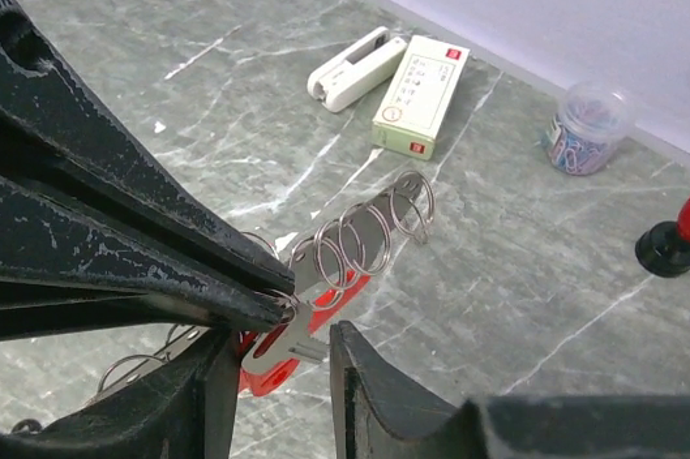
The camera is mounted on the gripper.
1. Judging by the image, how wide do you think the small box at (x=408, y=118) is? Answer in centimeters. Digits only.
5
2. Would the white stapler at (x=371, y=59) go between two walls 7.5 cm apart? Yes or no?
Yes
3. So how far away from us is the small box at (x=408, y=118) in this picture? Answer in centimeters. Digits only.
44
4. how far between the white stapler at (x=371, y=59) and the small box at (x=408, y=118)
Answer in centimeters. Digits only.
8
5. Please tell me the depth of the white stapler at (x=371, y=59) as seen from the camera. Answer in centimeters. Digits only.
48
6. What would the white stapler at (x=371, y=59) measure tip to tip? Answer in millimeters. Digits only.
101
